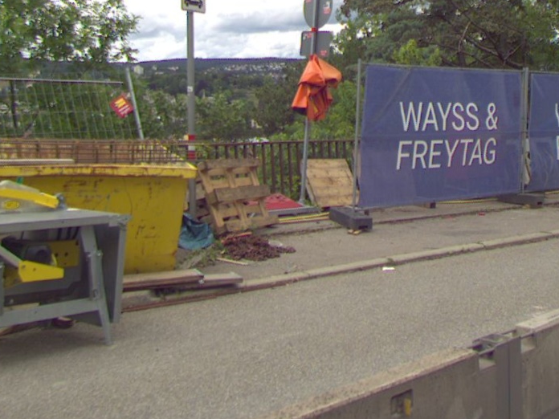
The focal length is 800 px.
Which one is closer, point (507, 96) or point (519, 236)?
point (519, 236)

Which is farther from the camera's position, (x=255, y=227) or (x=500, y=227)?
(x=500, y=227)

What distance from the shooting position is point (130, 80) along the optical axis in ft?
36.3

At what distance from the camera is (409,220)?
10292 millimetres

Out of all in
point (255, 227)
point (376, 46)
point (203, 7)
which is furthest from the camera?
point (376, 46)

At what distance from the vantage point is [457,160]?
1099 cm

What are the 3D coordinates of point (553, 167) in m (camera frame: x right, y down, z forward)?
(4.25, -0.63, 12.30)

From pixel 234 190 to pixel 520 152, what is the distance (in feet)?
16.7

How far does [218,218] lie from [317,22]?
3087 mm

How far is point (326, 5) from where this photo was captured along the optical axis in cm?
1016

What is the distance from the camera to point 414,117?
10324 mm

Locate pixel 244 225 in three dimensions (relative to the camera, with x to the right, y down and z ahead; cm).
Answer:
(-38, 17, 895)

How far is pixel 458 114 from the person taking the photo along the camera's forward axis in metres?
10.8

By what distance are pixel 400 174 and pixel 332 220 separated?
3.68 feet

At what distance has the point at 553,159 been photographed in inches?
485

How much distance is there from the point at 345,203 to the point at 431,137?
1.42 metres

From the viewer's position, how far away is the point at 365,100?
9.83 metres

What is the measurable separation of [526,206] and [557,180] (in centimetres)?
122

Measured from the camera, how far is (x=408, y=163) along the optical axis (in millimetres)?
10441

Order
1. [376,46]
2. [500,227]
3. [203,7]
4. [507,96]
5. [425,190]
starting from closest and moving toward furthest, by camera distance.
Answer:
1. [203,7]
2. [500,227]
3. [425,190]
4. [507,96]
5. [376,46]

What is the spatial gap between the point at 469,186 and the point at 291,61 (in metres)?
41.4

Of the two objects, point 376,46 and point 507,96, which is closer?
point 507,96

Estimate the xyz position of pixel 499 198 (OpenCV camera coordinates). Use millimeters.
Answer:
(3342, -158, 12090)
